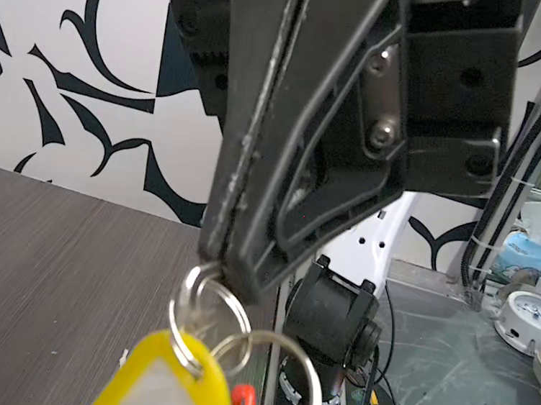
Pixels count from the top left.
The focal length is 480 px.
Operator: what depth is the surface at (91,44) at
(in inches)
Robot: about 28.4 in
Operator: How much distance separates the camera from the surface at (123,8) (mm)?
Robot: about 693 mm
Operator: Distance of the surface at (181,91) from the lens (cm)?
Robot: about 73.6 cm
